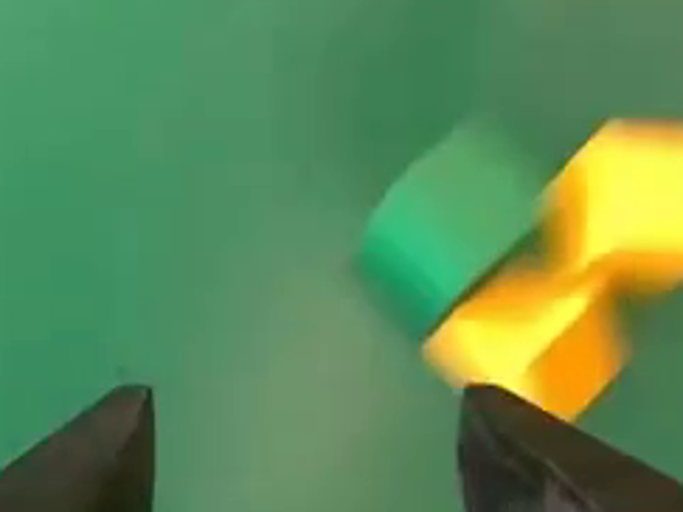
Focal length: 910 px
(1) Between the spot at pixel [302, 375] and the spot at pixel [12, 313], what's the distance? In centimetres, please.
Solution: 7.4 centimetres.
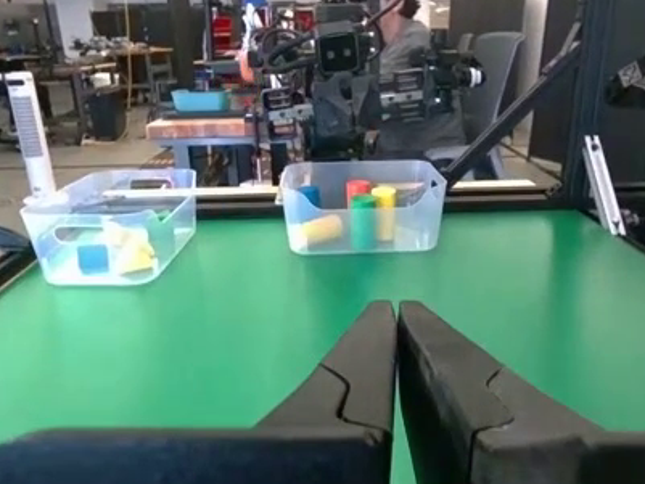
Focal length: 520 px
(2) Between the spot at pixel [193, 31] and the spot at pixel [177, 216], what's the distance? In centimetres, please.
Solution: 419.0 centimetres.
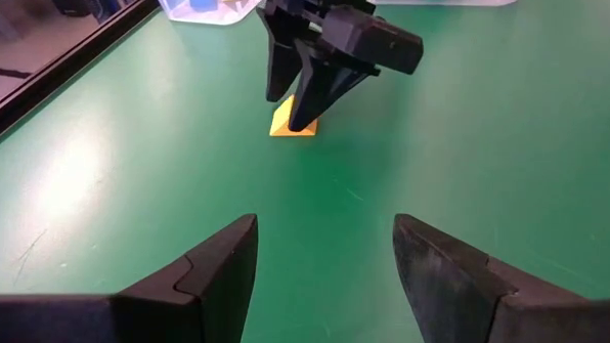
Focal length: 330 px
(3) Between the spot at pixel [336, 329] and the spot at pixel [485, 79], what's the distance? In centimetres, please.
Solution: 25.1 centimetres.
